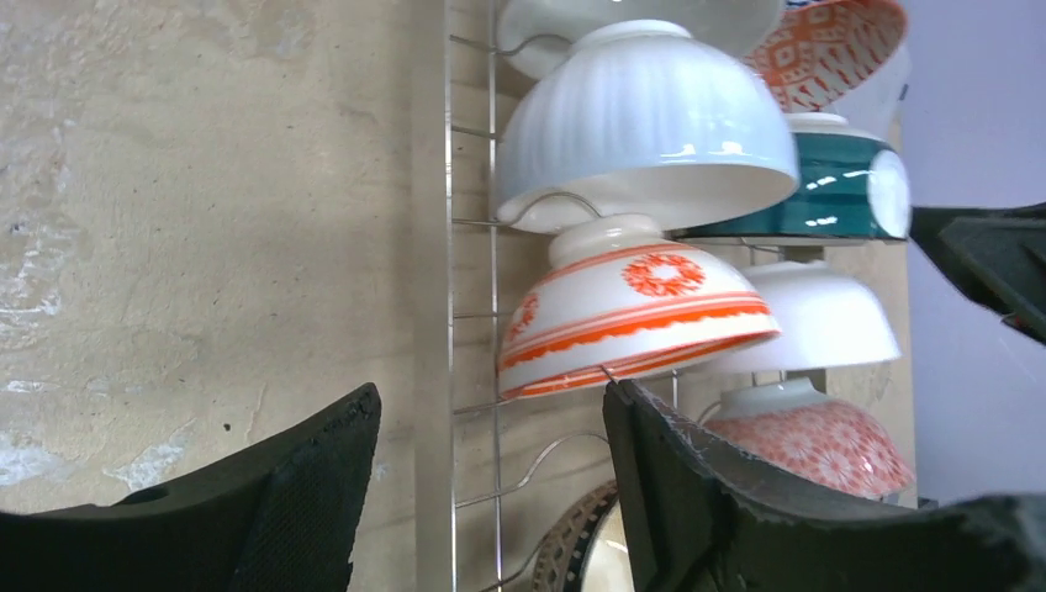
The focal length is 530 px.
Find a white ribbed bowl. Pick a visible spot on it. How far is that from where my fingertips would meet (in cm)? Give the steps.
Where the fingertips would meet: pixel (503, 390), depth ≈ 14.8 cm
White ribbed bowl: pixel (648, 130), depth ≈ 16.2 cm
Forward = object depth − fingertip depth = 16.2 − 14.8 = 1.4 cm
Right of the fingertips ≈ 4.4 cm
Down from the fingertips ≈ -7.7 cm
Straight-line distance = √(forward² + right² + down²) = √(1.4² + 4.4² + (-7.7)²) = 9.0 cm
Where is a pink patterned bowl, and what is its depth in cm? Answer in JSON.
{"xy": [801, 428], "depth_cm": 25.5}
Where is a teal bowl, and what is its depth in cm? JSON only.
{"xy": [848, 209], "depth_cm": 23.4}
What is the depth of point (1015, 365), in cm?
61.6
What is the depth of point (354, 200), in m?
0.24
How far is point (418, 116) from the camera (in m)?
0.26
